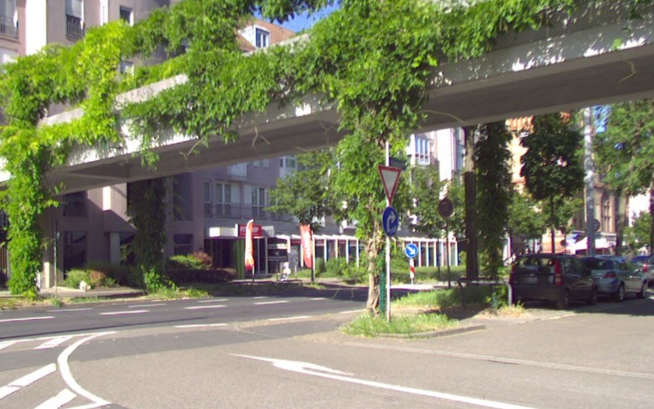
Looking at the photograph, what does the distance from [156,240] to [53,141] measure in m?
6.76

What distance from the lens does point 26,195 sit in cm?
2203

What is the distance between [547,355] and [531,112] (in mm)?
7408

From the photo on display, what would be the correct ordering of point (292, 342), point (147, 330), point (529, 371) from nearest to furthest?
point (529, 371)
point (292, 342)
point (147, 330)

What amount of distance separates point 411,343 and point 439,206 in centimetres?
1027

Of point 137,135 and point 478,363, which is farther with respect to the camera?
point 137,135

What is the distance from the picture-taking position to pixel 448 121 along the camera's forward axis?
58.3 feet

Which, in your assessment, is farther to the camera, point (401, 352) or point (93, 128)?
point (93, 128)

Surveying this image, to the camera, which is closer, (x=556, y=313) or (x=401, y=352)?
(x=401, y=352)

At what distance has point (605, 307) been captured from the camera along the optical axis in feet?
71.1

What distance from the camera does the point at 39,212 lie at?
22.2 metres

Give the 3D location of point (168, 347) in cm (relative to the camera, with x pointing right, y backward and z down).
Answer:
(-259, -1073, 228)

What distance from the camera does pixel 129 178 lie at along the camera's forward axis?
25.7 metres

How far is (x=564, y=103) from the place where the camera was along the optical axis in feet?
52.8

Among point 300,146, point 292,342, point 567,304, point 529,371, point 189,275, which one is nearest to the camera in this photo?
point 529,371

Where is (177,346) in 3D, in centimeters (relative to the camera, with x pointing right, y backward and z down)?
(-250, -1097, 230)

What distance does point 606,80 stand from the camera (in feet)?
51.3

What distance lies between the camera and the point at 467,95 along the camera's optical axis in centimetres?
1690

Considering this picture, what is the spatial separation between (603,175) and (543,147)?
47.9 ft

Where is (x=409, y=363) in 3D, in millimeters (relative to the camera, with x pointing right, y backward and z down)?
(1153, -9834, 2212)

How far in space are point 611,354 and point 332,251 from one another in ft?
129

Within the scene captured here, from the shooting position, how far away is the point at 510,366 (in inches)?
379

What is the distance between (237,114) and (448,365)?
9092mm
